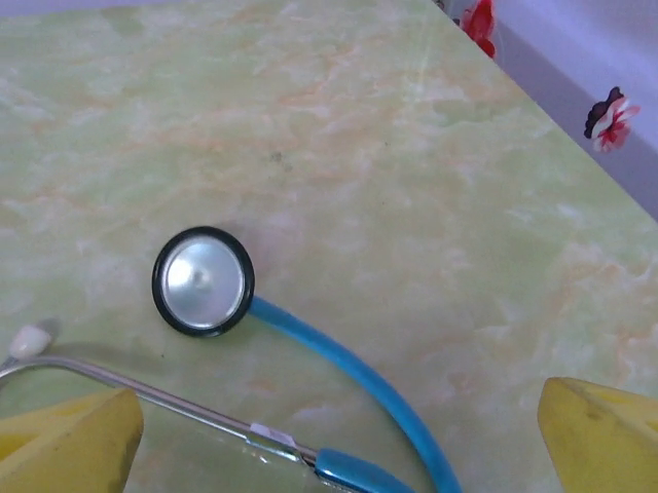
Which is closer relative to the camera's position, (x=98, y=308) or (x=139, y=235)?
(x=98, y=308)

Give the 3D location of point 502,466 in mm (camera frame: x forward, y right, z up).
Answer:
(142, 61, -79)

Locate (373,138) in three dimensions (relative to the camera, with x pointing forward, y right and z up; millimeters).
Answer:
(247, 26, 67)

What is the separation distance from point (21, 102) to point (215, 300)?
0.696 ft

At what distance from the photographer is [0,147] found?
0.23 metres

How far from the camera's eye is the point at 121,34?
0.31 metres

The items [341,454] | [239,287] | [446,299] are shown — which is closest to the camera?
[341,454]

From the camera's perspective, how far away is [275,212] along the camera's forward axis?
8.19 inches

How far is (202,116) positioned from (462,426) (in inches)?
8.83

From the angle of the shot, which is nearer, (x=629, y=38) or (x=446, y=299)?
(x=446, y=299)

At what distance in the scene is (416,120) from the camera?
0.26m

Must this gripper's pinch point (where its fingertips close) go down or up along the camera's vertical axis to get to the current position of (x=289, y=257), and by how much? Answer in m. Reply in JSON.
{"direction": "up", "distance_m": 0.032}

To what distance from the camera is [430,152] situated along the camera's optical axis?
242mm

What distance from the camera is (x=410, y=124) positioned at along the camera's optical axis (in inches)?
10.11

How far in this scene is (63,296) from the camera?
0.571 feet

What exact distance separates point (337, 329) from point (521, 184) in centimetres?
14.1

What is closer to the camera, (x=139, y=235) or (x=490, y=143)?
(x=139, y=235)

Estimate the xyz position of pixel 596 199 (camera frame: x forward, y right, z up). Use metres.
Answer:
(0.224, 0.150, 0.027)

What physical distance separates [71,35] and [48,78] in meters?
0.06

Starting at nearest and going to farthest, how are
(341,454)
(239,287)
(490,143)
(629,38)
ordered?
(341,454) < (239,287) < (490,143) < (629,38)

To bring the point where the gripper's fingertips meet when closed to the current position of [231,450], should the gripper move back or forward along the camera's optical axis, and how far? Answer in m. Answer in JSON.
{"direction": "forward", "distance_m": 0.047}

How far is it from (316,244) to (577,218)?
0.14 metres

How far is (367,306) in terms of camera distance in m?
0.18

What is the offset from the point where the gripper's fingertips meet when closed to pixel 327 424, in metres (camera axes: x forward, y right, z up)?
(0.054, -0.003, -0.029)

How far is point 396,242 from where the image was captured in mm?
200

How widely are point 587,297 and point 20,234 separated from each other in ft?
0.90

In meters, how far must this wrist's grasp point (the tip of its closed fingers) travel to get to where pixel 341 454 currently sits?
0.04
